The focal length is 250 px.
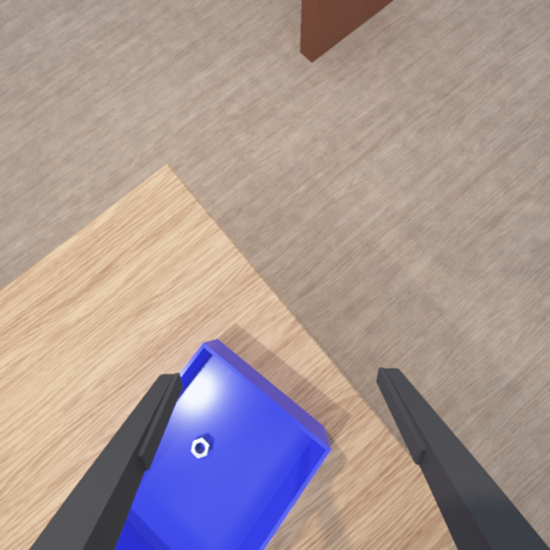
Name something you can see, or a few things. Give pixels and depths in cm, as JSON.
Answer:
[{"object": "nut", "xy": [195, 448], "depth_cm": 24.8}, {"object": "tray", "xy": [235, 465], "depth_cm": 24.8}]

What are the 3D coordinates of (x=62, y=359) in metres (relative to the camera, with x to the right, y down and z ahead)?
(-0.239, 0.096, 0.280)

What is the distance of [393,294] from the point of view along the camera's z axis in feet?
3.08

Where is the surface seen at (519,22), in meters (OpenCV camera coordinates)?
(1.093, -1.133, 1.114)

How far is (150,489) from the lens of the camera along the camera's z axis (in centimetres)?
24.9

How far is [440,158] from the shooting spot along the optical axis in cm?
102.3

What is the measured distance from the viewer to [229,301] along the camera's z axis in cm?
28.0

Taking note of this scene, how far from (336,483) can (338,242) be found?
83.9 cm

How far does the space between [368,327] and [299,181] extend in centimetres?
65.0

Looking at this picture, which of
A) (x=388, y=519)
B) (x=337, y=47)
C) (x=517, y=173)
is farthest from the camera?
(x=337, y=47)

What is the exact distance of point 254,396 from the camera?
0.847ft

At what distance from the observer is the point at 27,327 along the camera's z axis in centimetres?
28.9

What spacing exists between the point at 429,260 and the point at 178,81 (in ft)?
4.50

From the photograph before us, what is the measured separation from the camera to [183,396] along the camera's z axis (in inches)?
10.33

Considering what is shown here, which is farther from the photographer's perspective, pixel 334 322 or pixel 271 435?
pixel 334 322

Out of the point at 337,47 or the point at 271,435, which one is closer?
the point at 271,435

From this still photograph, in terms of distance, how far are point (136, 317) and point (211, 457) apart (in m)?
0.17

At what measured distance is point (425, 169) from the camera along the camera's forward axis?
1.02 metres
